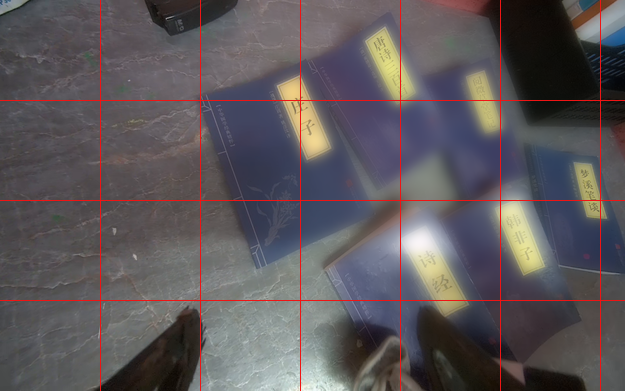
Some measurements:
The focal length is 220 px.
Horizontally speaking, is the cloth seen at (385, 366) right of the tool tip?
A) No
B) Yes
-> B)
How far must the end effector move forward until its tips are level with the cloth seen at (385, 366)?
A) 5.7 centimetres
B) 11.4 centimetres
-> A)
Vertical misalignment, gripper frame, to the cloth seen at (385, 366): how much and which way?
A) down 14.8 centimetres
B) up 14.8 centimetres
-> A)
